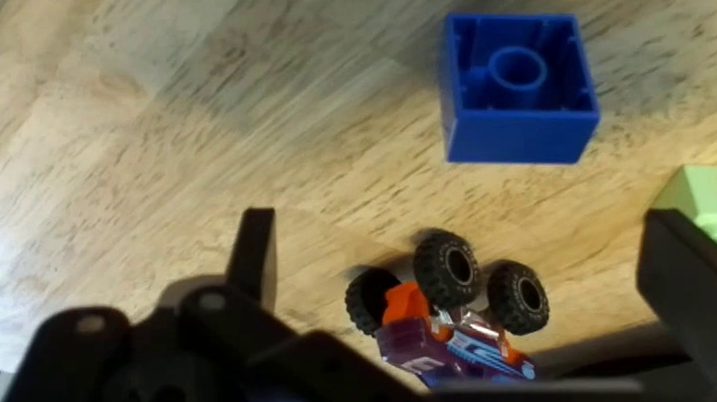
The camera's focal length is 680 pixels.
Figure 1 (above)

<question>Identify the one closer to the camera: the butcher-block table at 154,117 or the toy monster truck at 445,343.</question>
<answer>the butcher-block table</answer>
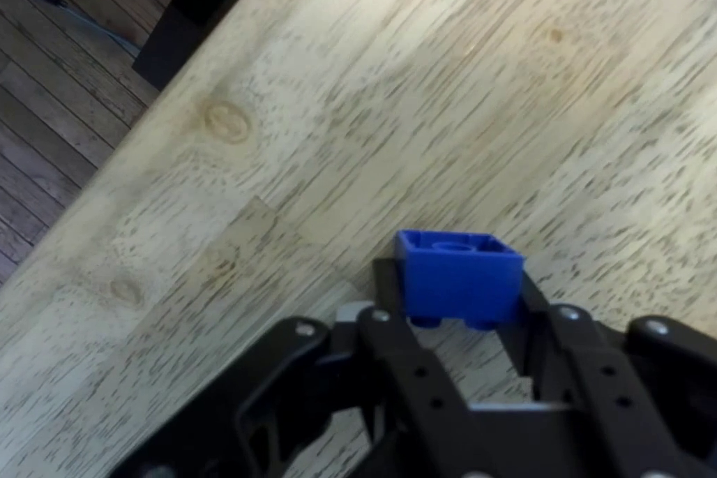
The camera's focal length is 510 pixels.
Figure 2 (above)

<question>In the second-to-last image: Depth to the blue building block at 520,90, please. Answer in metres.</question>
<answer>0.152m</answer>
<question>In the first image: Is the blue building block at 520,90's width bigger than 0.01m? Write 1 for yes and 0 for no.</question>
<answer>1</answer>
